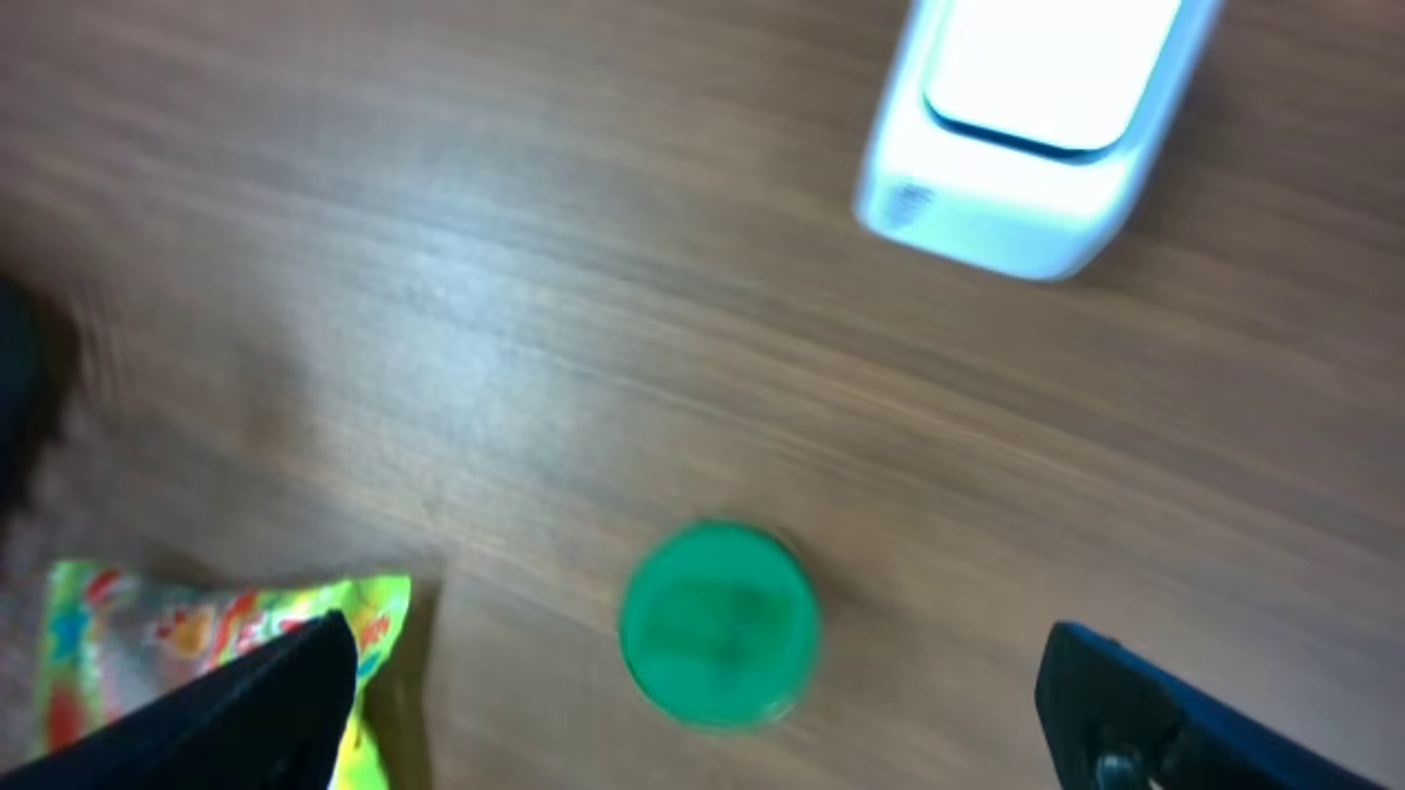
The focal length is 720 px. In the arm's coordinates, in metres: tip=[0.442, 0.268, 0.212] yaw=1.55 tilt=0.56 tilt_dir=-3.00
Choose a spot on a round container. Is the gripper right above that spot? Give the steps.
Round container: at (718, 613)
Going straight down, the gripper lands at: (741, 552)
Offset right in the image ≈ -0.008 m
Offset up in the image ≈ -0.020 m
Image right, in the arm's axes = (cos(yaw), sin(yaw)) = (cos(1.55), sin(1.55)) = (0.021, 1.000)
Image up, in the arm's axes = (-sin(yaw), cos(yaw)) = (-1.000, 0.021)
Move = offset right × image right + offset up × image up = -0.008 × (0.021, 1.000) + (-0.020) × (-1.000, 0.021) = (0.020, -0.008) m
Target = tip + move = (0.442, 0.268) + (0.020, -0.008) = (0.462, 0.260) m
Length of the move = √(0.020² + (-0.008)²) = 0.022 m
Lined up (within 0.02 m)? 0.022 ≥ 0.02, so no
